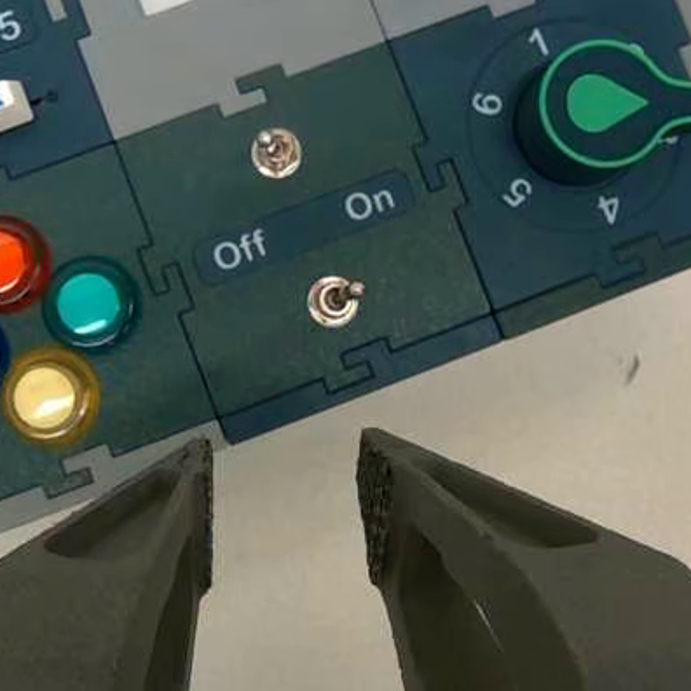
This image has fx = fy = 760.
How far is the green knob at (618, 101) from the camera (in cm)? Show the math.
Real span ≈ 4.1 cm
Edge pixels: (587, 42), (647, 156)
Span in pixels = sqrt((647 - 587)^2 + (156 - 42)^2) = 129 px
Depth = focal length * real span / span in pixels = 760 * 4.1 / 129 = 24.2 cm
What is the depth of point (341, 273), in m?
0.25
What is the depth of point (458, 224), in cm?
25.3
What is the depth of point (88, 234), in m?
0.24
